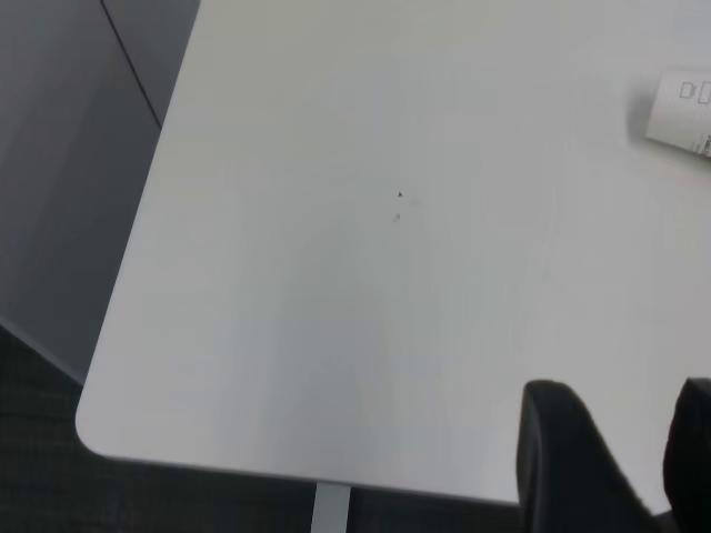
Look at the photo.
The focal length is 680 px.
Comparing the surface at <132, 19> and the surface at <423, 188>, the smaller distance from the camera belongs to the surface at <423, 188>.
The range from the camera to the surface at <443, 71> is 0.620 metres.
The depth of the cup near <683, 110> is 0.523 metres.
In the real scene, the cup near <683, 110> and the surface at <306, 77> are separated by 0.317 metres, point to point.
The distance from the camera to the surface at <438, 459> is 0.459 metres.
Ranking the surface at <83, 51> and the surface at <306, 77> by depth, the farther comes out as the surface at <83, 51>.
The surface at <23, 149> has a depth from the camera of 0.860 metres.
